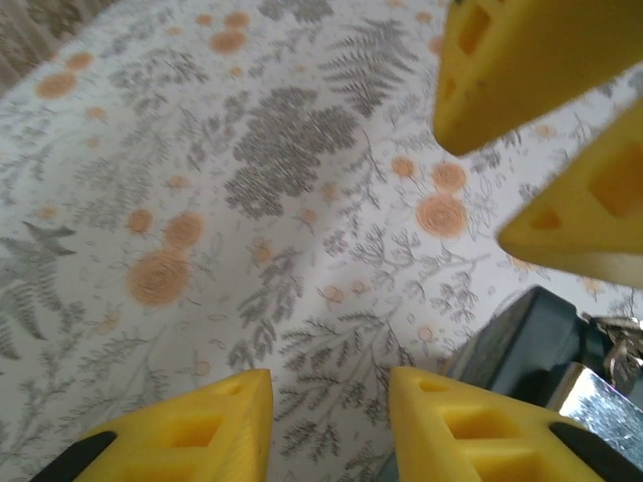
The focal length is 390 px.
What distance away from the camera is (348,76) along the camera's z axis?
0.393m

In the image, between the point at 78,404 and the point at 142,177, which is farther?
the point at 142,177

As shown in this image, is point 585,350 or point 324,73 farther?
point 324,73

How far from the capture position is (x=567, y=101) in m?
0.107

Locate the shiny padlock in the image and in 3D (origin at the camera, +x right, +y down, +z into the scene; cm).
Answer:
(594, 404), at (7.7, 4.6, 11.1)

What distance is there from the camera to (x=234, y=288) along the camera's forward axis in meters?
0.281

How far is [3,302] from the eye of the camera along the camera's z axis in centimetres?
28.2

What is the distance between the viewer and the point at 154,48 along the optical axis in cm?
42.8

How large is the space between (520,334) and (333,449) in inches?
5.71

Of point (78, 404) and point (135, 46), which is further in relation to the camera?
point (135, 46)

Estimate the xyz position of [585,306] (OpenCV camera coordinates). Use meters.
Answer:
(0.179, 0.045, 0.266)

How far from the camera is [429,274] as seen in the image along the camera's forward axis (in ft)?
0.926

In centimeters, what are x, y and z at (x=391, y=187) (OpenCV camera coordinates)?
(5.5, -4.5, 32.2)

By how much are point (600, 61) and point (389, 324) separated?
0.196m

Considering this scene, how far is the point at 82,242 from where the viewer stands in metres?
0.305

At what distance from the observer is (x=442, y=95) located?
0.347 feet

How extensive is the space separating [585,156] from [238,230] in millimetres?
264

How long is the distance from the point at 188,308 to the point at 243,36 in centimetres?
31.8

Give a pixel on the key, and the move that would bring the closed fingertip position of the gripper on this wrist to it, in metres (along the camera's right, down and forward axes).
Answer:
[615,336], offset (0.096, -0.002, 0.037)
